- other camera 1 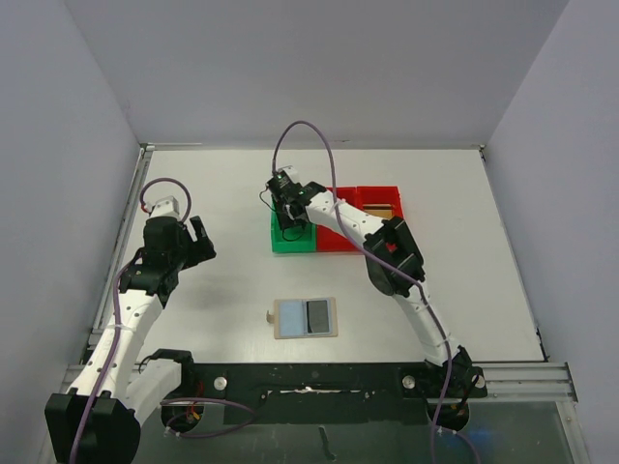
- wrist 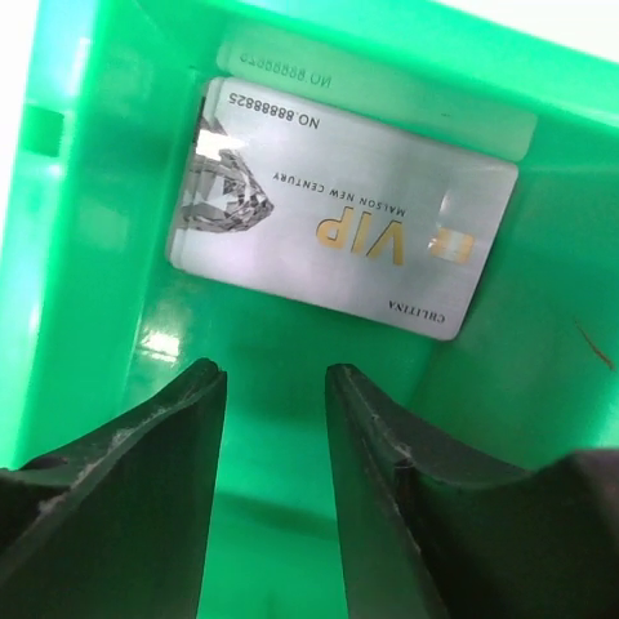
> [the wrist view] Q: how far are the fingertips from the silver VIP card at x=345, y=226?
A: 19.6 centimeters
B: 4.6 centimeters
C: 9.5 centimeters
B
